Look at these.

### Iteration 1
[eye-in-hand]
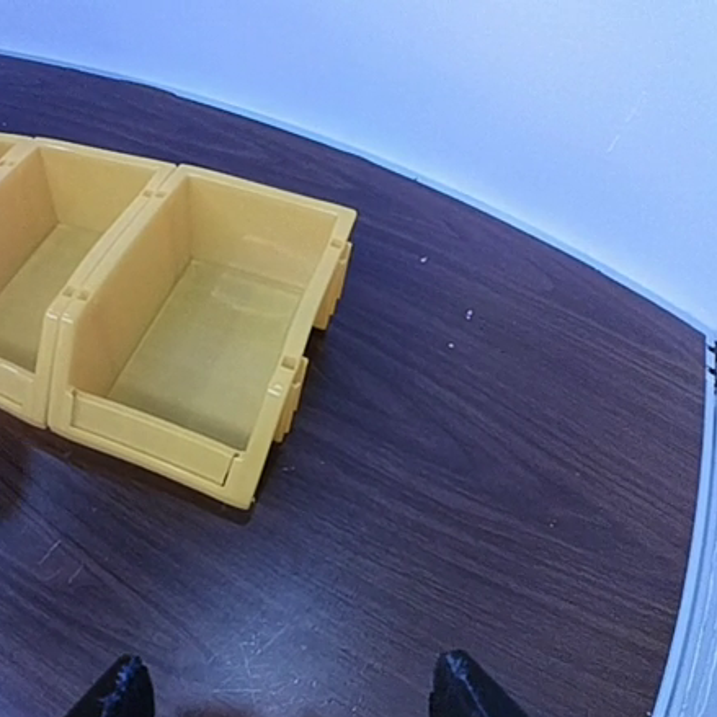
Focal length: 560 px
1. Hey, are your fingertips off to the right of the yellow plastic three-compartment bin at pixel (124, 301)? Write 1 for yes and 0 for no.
1
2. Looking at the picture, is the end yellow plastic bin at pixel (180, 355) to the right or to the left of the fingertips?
Left

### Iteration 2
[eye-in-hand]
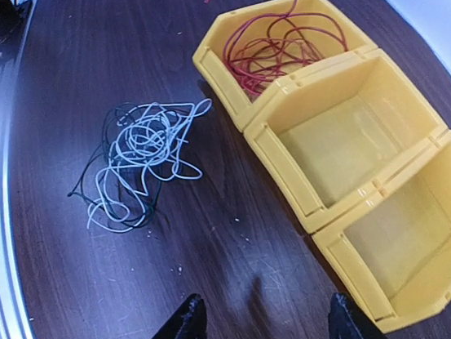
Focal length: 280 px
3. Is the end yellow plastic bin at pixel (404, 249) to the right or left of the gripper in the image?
Right
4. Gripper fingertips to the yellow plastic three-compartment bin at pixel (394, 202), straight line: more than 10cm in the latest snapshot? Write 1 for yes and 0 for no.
1
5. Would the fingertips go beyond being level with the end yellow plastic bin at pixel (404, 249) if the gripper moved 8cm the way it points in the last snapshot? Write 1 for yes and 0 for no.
0
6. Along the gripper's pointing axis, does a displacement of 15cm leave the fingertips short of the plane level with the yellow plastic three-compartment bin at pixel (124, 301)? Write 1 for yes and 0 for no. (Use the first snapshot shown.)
1
